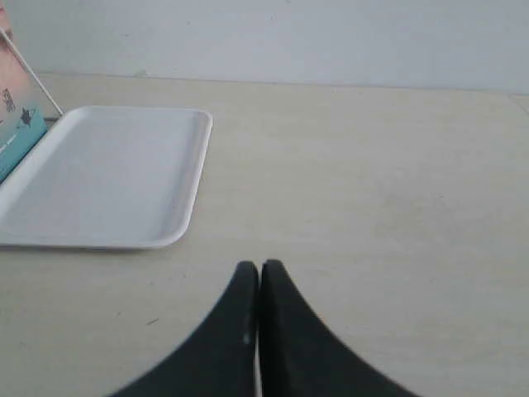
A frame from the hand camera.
the tray at pixel (109, 181) lateral position vs fingertips:
Left by 0.162 m
the tray at pixel (109, 181) depth along approach from the jaw tips:
0.314 m
